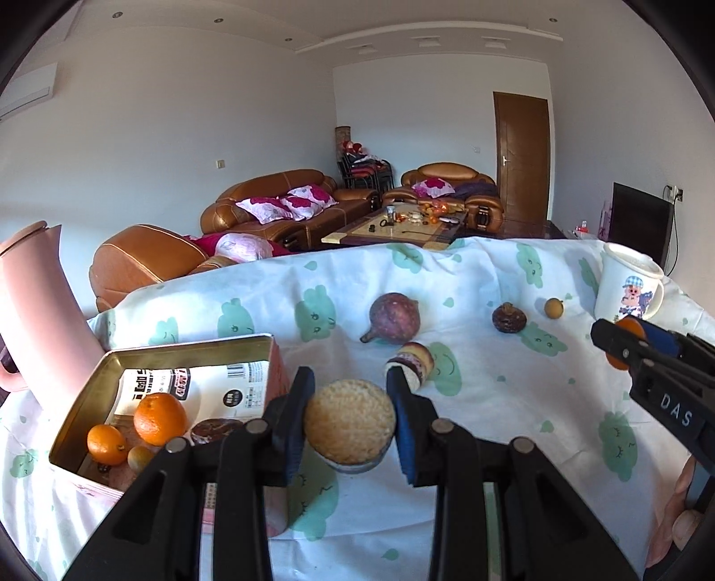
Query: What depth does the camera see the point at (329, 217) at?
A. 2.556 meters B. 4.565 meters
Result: A. 2.556 meters
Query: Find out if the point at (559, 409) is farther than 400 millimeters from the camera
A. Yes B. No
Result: B. No
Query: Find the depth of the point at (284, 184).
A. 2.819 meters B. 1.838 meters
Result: A. 2.819 meters
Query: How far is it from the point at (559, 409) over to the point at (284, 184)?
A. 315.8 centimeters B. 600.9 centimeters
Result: A. 315.8 centimeters
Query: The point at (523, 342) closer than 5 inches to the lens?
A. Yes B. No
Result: B. No
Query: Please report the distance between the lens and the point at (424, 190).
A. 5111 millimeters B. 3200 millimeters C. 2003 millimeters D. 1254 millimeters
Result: B. 3200 millimeters
